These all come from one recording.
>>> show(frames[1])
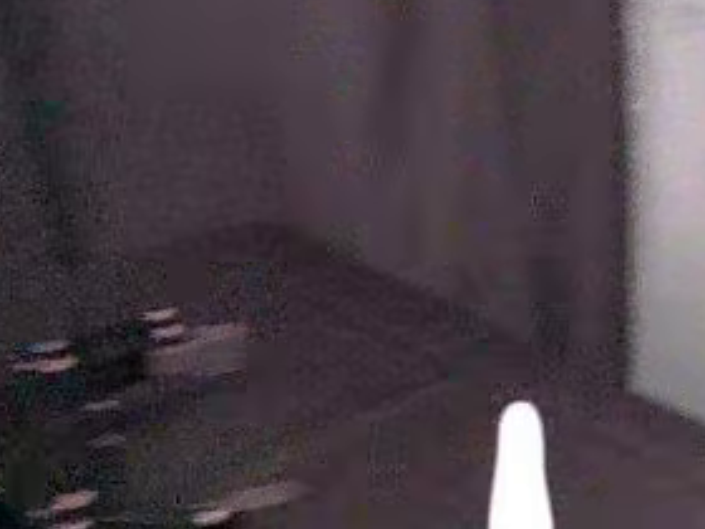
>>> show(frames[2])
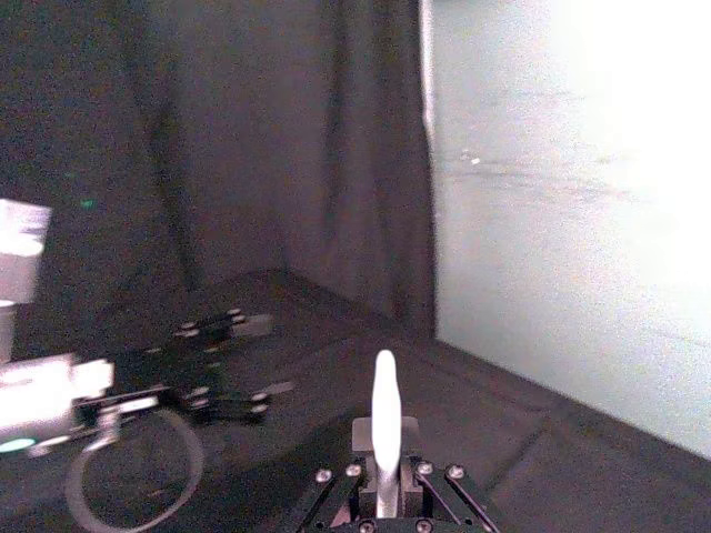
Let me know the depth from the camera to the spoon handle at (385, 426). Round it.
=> Roughly 0.14 m.
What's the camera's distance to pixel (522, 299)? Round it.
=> Roughly 0.81 m.
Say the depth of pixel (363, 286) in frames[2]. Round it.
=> Roughly 0.93 m.
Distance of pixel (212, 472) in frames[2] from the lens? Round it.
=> Roughly 0.40 m.
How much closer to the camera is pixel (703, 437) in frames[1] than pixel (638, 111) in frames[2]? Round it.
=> 0.08 m.
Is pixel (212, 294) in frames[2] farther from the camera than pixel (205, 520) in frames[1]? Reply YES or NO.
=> YES.
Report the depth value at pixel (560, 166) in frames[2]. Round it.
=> Roughly 0.68 m.
